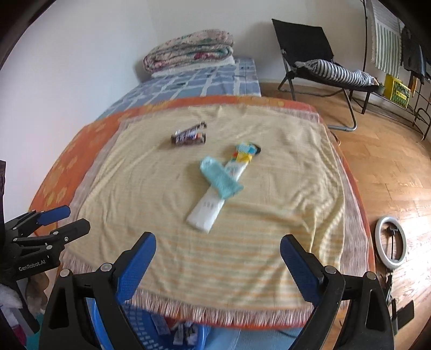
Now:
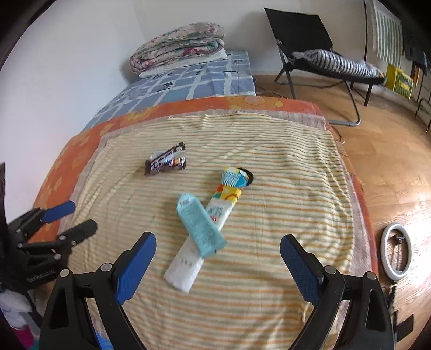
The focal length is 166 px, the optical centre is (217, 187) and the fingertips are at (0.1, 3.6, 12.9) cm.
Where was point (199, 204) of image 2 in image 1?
[219, 164]
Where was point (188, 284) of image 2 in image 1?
[209, 223]
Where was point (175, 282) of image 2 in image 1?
[198, 222]
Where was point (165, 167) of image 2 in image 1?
[189, 140]
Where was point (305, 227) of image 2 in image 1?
[302, 186]
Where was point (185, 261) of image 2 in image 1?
[207, 204]
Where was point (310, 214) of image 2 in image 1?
[306, 177]
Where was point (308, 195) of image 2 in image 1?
[304, 164]
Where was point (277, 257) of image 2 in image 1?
[283, 205]
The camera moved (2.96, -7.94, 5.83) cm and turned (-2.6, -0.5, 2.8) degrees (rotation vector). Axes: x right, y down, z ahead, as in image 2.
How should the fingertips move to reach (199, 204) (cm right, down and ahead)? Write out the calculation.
Match in image 1: (219, 164)
Lens distortion: small
Without the rotation = (219, 164) rotated by (2.6, 0.5, -2.8) degrees = (219, 156)
Disparity in y = 156 - 204 = -48 px
Pixels from centre = 156 - 187 = -31 px
Depth = (focal length * move down - pixels from centre * move ahead) / disparity = (166 * (-7.94) - (-31) * 5.83) / (-48) = (-1318.04 - (-180.73)) / (-48) = -1137.31 / (-48) = 23.7 cm
Right of the camera = (x - centre x) * depth / focal length = (199 - 217) * 23.7 / 166 = -2.6 cm
Down from the camera = (y - centre y) * depth / focal length = (204 - 187) * 23.7 / 166 = 2.4 cm
From the fingertips = (right, down, depth) - fingertips = (-2.6, 2.4, 23.7) - (0.1, 3.6, 12.9) = (-2.7, -1.2, 10.8) cm
Between the fingers? no
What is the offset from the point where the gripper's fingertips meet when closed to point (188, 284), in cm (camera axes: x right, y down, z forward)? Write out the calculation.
Match in image 1: (209, 223)
Lens distortion: too large to triangulate
Estimated depth ~ 18.0 cm
Right of the camera ~ -3.6 cm
Down from the camera ~ 12.2 cm
From the fingertips = (right, down, depth) - fingertips = (-3.6, 12.2, 18.0) - (0.1, 3.6, 12.9) = (-3.7, 8.6, 5.1) cm
Between the fingers? no
